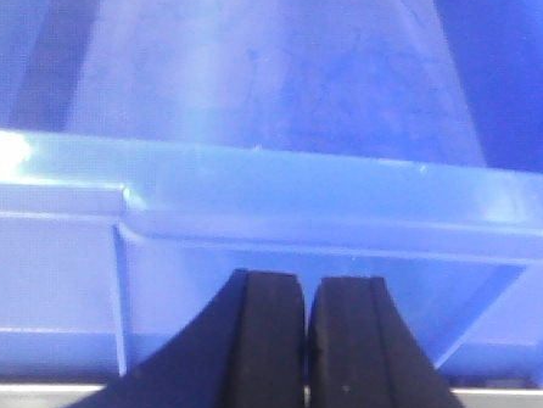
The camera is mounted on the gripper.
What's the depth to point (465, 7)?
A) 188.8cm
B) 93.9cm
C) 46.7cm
C)
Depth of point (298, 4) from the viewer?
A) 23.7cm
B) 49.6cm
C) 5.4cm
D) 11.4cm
B)
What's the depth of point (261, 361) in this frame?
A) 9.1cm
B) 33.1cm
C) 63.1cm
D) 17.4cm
A)
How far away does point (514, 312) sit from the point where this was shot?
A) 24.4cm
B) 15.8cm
A)
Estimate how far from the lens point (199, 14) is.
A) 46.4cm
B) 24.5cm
A)
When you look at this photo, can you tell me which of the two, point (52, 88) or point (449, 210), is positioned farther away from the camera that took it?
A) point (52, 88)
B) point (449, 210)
A)
